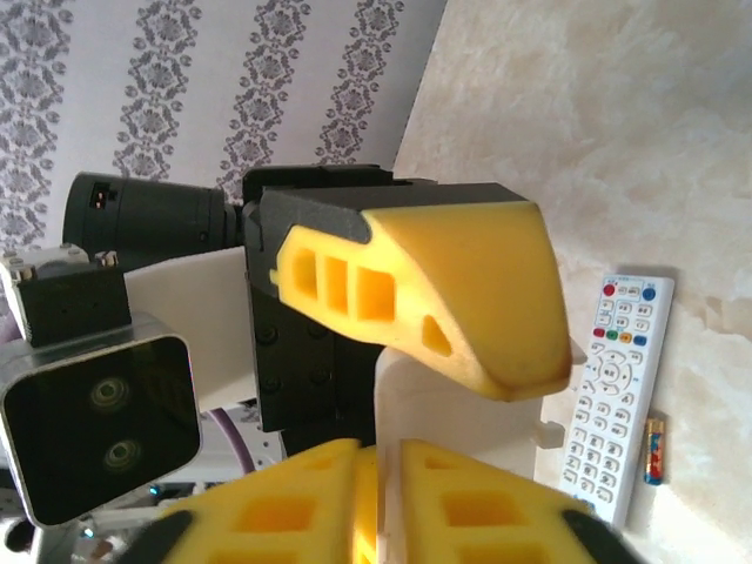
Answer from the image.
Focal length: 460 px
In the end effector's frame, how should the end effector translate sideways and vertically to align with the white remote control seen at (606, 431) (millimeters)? right by 162 mm and down by 159 mm
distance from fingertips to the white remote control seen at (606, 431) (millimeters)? 288 mm
